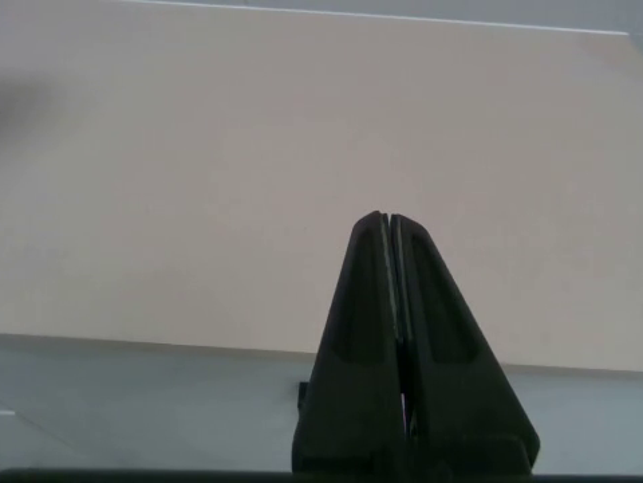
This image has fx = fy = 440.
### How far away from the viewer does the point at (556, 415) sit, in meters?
0.366 meters

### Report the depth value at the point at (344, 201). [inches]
15.9 inches

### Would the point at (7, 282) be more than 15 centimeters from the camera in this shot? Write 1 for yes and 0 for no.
1

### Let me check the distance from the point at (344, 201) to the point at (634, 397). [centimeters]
28.8 centimeters

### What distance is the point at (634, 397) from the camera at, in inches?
13.0 inches

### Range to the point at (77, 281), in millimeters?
350 millimeters

